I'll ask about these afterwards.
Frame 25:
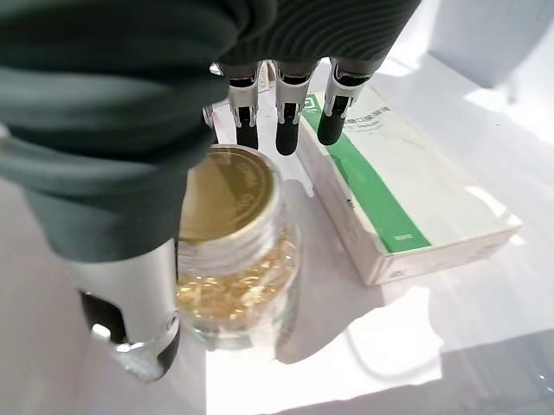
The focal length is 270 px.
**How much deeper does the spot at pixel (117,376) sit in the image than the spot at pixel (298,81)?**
approximately 2.6 cm

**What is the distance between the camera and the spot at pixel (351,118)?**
approximately 22.1 cm

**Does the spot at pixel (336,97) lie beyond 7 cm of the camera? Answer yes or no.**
yes

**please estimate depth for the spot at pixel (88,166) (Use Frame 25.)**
approximately 4.7 cm

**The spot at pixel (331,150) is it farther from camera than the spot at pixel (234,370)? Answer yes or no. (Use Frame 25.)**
yes

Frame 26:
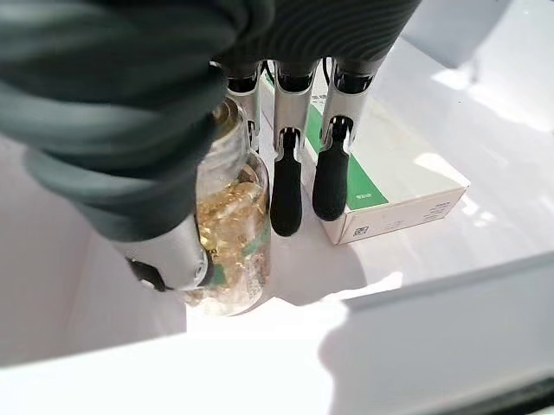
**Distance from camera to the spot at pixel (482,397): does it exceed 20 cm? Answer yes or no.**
no

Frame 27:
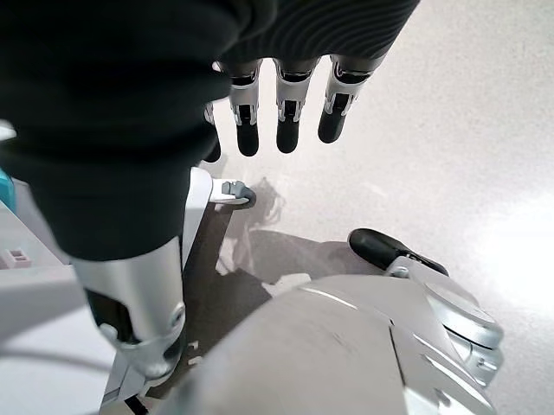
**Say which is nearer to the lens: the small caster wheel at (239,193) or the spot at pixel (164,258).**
the spot at pixel (164,258)

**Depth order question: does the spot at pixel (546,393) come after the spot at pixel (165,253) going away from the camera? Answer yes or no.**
yes

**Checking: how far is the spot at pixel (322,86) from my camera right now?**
approximately 79.8 cm

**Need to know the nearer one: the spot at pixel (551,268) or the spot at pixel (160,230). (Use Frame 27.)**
the spot at pixel (160,230)

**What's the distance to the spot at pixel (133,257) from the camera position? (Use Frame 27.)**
approximately 6.3 cm

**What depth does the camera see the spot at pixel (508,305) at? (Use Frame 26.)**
approximately 14.9 cm

